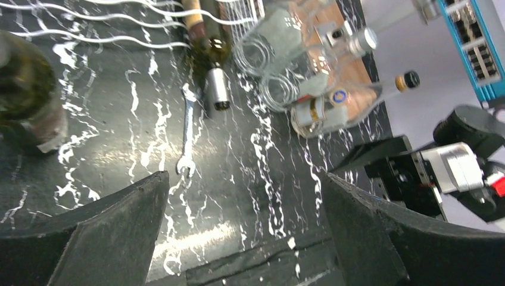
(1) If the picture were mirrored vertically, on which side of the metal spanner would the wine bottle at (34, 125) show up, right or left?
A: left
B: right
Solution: A: left
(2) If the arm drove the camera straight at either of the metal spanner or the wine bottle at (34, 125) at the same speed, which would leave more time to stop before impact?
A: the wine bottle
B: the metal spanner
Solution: B: the metal spanner
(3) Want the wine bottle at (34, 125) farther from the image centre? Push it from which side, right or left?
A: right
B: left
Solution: A: right
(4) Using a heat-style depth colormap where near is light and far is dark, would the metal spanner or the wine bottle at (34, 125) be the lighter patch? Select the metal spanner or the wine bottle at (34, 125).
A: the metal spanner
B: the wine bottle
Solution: B: the wine bottle
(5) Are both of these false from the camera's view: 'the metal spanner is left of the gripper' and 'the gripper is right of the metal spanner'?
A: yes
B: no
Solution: B: no
